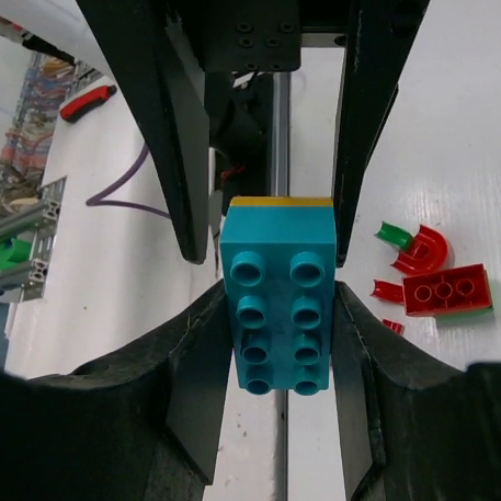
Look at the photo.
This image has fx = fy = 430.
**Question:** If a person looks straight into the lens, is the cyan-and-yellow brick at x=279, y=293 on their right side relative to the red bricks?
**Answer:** Yes.

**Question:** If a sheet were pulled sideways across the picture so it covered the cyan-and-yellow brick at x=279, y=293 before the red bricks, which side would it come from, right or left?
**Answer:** Left.

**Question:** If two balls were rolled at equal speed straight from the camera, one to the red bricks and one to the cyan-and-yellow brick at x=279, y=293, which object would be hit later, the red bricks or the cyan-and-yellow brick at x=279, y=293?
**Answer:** The red bricks.

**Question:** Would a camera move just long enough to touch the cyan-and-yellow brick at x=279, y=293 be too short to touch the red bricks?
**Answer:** Yes.

